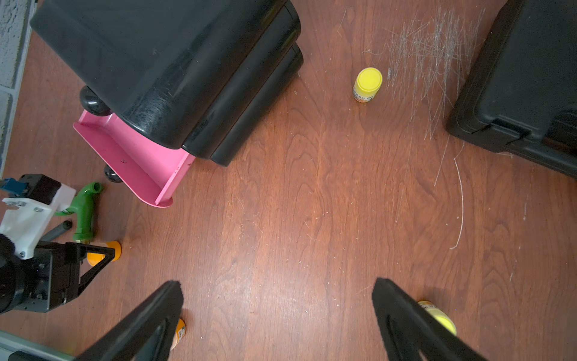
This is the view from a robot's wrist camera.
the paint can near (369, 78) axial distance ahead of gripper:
9.5 inches
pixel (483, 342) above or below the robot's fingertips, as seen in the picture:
below
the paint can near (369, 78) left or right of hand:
right
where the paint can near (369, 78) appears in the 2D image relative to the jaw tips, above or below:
above
